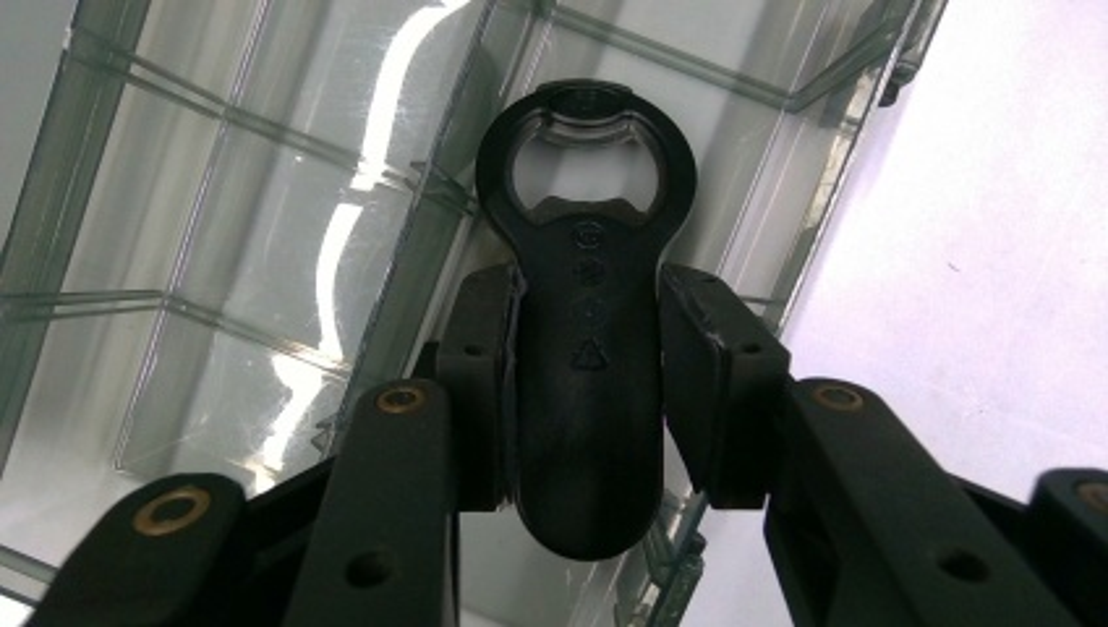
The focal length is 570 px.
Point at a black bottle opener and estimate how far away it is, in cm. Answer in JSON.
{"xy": [586, 482], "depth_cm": 9.3}
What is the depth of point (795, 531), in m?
0.069
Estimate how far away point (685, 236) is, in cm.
13.3
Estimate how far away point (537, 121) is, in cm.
12.2
